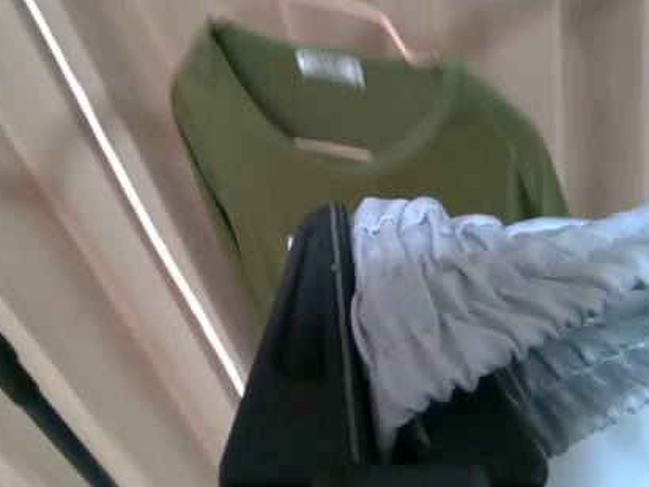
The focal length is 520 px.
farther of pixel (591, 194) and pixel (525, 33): pixel (591, 194)
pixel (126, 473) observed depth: 853 millimetres
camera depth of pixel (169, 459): 874 millimetres
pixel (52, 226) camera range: 607 millimetres
